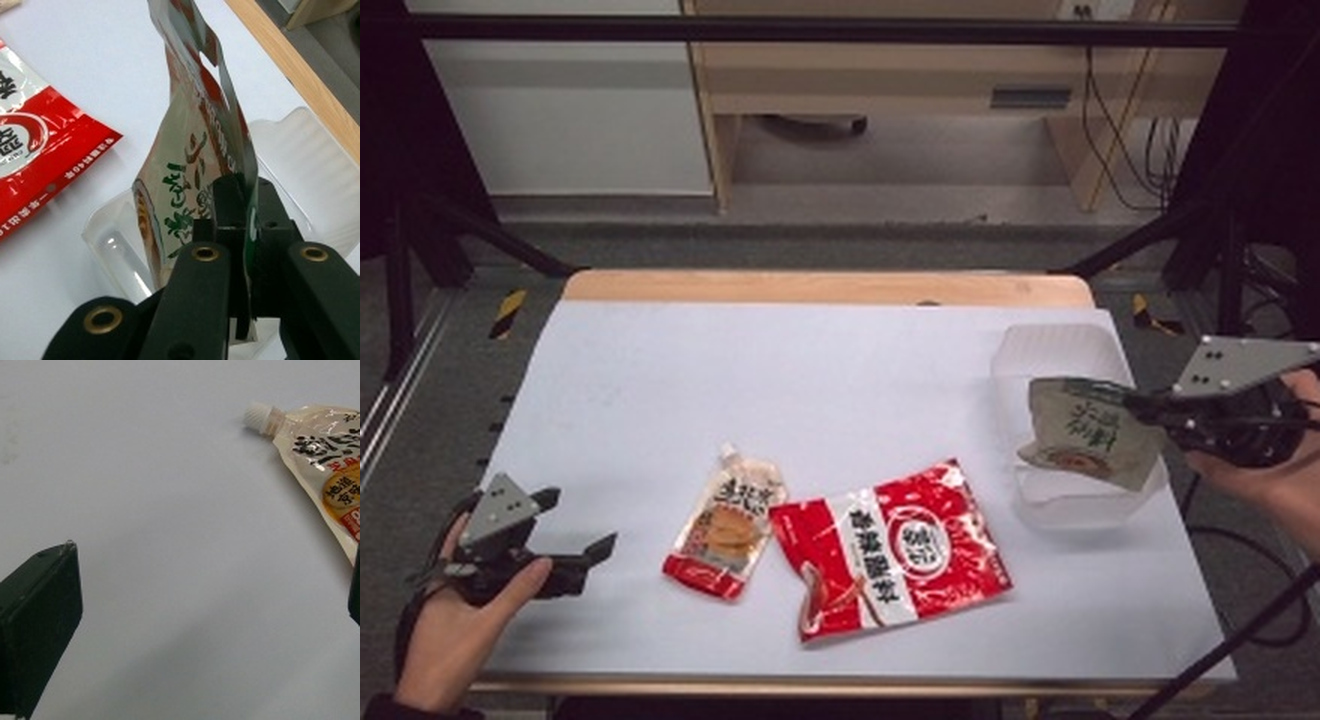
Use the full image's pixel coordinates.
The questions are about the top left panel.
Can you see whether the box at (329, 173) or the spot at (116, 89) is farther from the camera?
the spot at (116, 89)
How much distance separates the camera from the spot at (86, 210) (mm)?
299 mm
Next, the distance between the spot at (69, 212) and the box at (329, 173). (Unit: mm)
249 mm
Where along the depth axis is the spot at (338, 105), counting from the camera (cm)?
48.9 cm
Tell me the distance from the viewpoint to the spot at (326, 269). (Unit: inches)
2.5 in
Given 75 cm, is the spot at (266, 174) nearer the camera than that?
yes
